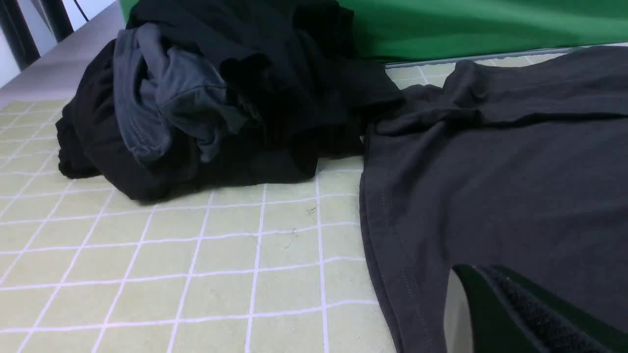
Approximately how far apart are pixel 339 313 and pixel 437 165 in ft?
0.606

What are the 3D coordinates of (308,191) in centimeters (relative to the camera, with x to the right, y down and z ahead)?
(-0.6, 0.9, 39.0)

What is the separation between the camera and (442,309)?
0.892 ft

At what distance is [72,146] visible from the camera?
0.430m

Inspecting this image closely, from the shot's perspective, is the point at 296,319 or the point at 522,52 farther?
the point at 522,52

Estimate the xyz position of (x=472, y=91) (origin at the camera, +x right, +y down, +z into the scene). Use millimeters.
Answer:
(164, -95, 467)

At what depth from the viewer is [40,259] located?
0.346 m

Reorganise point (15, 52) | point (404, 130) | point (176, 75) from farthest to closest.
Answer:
1. point (15, 52)
2. point (404, 130)
3. point (176, 75)

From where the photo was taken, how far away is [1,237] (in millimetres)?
372

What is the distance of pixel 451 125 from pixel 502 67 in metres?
0.174

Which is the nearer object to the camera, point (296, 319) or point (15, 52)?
point (296, 319)

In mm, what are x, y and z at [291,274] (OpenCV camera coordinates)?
(-17, 65, 310)

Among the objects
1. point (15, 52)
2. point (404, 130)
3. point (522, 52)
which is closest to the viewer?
point (404, 130)

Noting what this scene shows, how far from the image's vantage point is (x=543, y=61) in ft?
1.903

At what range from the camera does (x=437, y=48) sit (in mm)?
606

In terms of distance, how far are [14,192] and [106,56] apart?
15.9 centimetres

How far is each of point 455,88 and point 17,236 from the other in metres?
0.434

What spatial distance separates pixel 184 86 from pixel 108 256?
143 millimetres

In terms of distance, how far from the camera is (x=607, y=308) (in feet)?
0.869

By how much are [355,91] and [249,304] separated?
25.3 cm

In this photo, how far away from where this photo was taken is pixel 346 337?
265mm

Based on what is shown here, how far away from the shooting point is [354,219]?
35.3cm

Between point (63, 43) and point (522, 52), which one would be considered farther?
point (63, 43)
